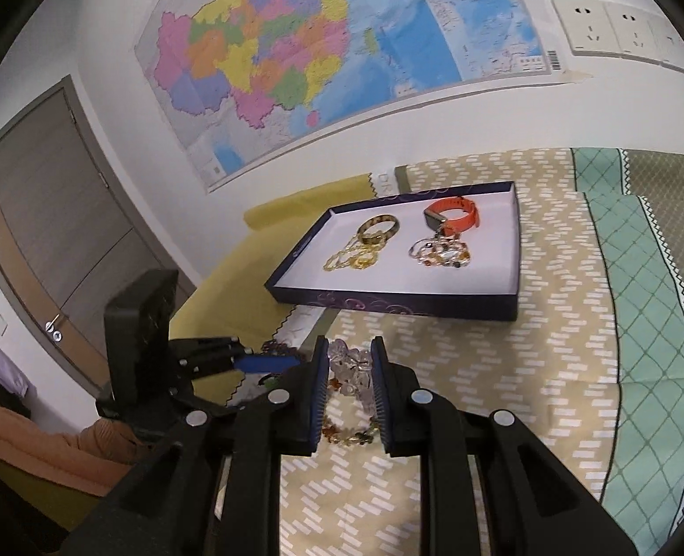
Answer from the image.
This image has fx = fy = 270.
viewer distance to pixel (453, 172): 370 millimeters.
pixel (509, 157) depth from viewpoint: 307 millimeters.
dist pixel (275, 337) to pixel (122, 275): 1357 millimeters.
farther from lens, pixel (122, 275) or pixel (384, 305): Pixel (122, 275).
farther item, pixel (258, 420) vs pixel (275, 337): Pixel (275, 337).
